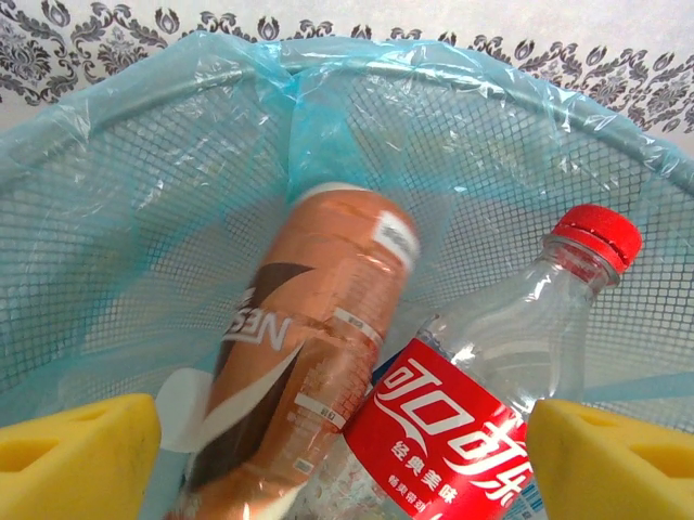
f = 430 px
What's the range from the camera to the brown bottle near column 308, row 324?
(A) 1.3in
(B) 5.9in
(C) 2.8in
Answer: (B) 5.9in
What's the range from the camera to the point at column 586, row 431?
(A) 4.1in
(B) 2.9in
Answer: (B) 2.9in
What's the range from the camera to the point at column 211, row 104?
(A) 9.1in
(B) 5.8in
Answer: (B) 5.8in
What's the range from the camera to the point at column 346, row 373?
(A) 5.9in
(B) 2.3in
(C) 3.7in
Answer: (A) 5.9in
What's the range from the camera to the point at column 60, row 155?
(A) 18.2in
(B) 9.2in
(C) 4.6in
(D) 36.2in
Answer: (C) 4.6in
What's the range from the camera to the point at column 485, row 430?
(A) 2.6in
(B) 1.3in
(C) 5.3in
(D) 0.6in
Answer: (C) 5.3in
